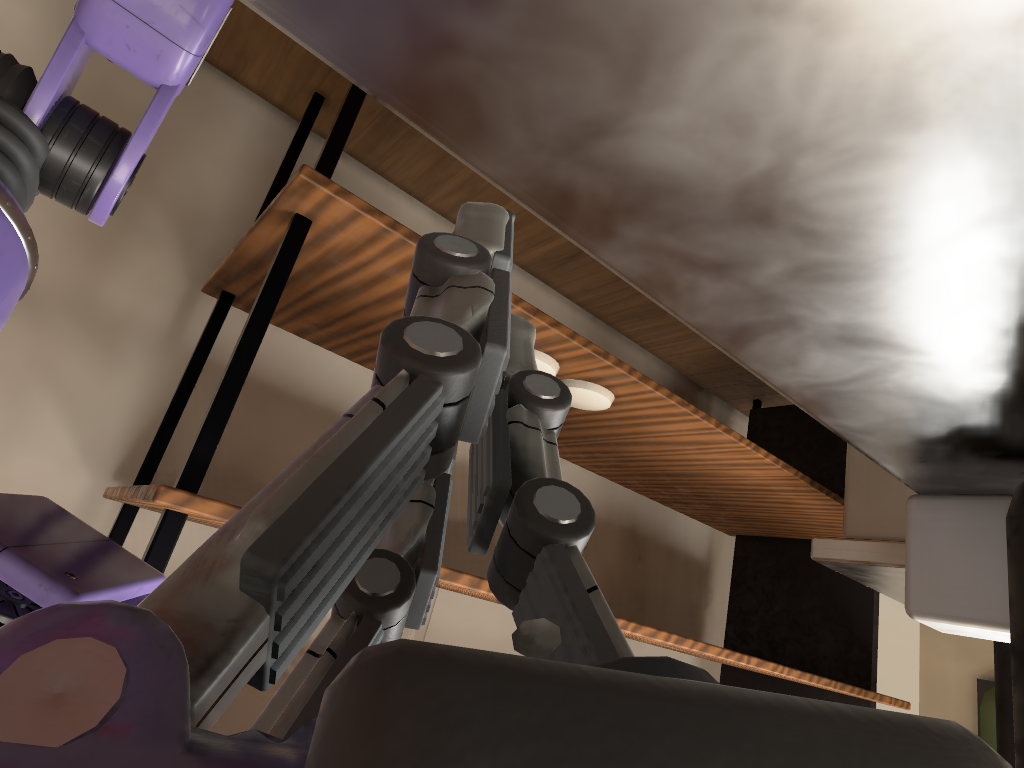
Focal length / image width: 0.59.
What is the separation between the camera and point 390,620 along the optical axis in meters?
0.115

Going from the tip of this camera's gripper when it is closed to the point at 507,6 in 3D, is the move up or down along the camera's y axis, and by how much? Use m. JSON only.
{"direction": "up", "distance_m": 0.136}

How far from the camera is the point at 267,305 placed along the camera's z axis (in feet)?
3.157

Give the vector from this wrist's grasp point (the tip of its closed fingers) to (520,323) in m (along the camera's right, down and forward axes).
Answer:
(0.011, -0.013, 0.004)

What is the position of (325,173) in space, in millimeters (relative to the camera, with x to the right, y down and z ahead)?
(-320, -361, 1053)

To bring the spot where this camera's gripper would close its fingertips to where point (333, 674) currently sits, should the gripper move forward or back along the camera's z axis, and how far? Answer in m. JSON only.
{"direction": "back", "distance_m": 0.053}

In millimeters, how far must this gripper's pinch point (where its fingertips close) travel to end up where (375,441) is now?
86

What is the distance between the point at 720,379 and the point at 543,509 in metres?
2.688

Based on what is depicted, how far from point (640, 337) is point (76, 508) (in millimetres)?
1901

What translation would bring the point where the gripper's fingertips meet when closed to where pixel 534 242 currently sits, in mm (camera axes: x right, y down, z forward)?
(83, -464, 1866)

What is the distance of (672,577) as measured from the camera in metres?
2.458

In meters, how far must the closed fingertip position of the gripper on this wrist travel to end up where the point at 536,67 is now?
0.157

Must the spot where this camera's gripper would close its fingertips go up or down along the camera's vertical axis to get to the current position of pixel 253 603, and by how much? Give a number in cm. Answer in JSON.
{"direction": "down", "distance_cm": 2.2}

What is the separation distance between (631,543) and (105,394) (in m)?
1.774

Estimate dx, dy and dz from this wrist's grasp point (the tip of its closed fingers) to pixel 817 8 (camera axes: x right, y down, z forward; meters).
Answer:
(0.108, -0.120, 0.046)

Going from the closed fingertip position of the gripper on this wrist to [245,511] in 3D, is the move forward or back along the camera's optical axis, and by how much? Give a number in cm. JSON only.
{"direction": "back", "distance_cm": 9.2}

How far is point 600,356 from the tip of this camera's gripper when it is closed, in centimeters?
112.1

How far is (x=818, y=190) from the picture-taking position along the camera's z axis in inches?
10.70

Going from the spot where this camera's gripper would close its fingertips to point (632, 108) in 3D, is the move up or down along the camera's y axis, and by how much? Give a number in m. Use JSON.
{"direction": "up", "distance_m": 0.112}

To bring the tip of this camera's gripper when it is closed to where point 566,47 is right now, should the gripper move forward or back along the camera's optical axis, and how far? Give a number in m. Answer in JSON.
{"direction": "forward", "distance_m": 0.082}
